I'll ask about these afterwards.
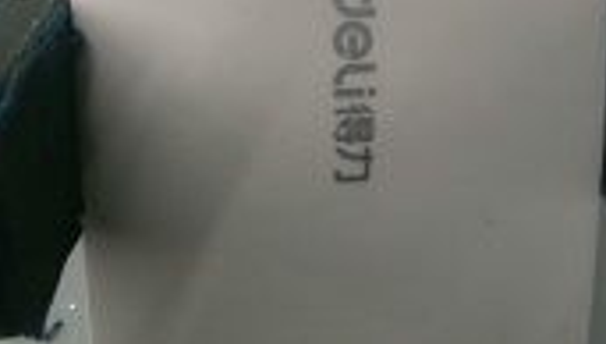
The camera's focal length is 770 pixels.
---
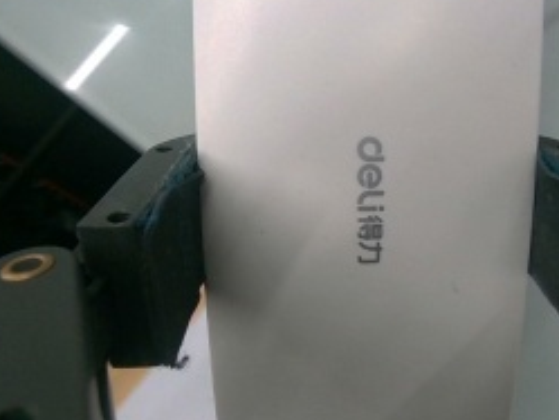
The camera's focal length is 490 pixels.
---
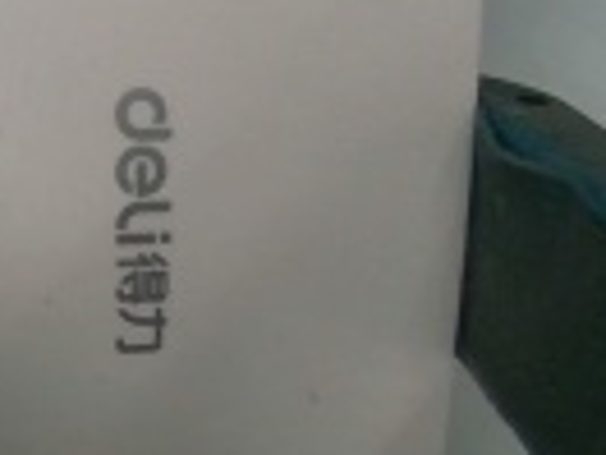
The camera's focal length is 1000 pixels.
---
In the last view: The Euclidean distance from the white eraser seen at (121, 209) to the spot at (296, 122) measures 1.9 centimeters.
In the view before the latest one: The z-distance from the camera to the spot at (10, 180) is 103.7 centimeters.
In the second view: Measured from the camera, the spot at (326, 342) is 10.2 centimeters away.
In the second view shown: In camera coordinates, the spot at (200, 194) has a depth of 10.0 centimeters.
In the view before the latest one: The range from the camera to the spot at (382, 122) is 9.3 centimeters.
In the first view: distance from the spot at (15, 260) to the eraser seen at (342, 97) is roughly 4.2 centimeters
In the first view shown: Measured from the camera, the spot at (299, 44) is 9.5 centimeters away.
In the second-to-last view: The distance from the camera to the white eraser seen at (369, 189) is 9.5 centimeters.
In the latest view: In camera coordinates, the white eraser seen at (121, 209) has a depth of 9.4 centimeters.
